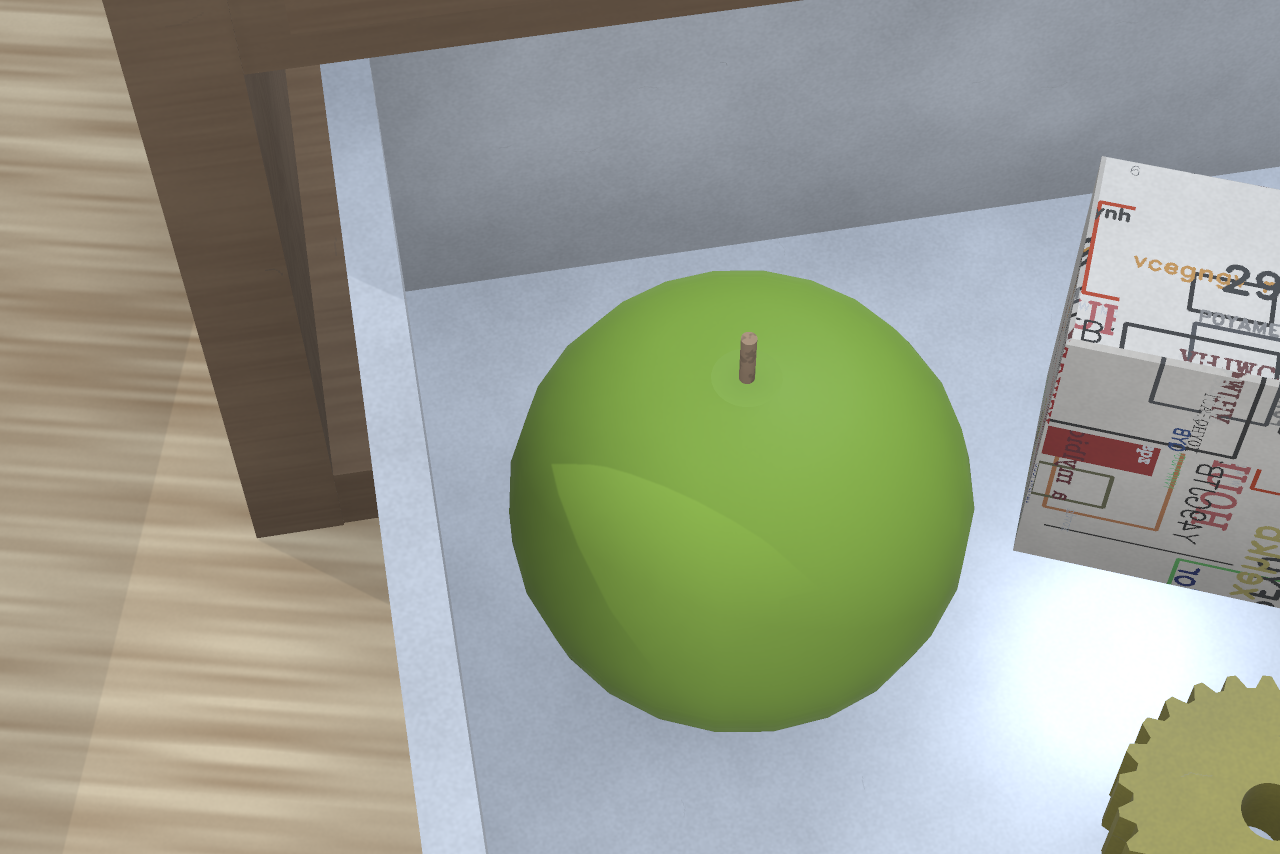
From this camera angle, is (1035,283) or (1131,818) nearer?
(1131,818)

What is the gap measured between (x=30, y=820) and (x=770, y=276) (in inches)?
6.57

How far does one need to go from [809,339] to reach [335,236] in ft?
0.460

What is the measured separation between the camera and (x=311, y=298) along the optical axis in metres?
0.443

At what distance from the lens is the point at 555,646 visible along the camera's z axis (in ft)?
1.309

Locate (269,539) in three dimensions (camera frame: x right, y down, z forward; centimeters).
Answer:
(-7.2, 2.2, 43.6)

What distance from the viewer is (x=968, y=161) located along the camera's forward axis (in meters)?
0.441

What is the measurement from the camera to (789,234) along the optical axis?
1.478ft

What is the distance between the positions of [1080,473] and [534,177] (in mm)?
117

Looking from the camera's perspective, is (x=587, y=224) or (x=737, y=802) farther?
(x=587, y=224)

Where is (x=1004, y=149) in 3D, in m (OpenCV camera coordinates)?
(0.072, -0.055, 0.440)

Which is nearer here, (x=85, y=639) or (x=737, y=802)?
(x=737, y=802)

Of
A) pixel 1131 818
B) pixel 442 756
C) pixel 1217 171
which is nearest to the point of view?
pixel 442 756

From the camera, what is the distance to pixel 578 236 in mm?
439

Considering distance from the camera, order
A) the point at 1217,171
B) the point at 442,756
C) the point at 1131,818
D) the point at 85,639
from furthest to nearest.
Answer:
the point at 1217,171, the point at 85,639, the point at 1131,818, the point at 442,756

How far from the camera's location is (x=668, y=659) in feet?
1.137

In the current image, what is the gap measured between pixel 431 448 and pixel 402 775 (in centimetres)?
6.2

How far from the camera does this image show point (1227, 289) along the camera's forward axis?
36.1cm

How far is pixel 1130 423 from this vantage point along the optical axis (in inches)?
14.49

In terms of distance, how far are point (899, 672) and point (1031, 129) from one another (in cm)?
11.4

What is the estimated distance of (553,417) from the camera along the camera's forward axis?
1.166 feet

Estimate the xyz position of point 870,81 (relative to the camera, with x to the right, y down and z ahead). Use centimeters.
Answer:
(4.3, -6.5, 41.7)

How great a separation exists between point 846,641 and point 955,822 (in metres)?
0.053
